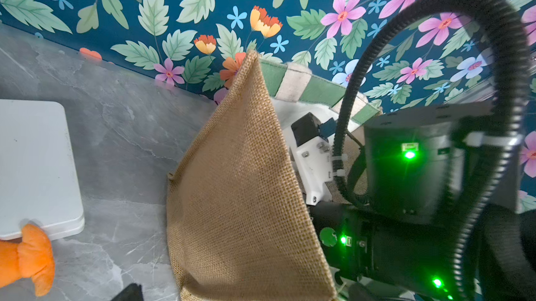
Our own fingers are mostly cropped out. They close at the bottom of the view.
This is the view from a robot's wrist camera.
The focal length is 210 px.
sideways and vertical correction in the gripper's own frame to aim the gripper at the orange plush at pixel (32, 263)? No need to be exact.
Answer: Left 20 centimeters; down 7 centimeters.
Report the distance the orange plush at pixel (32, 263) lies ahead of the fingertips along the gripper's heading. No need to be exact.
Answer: 7 centimeters.
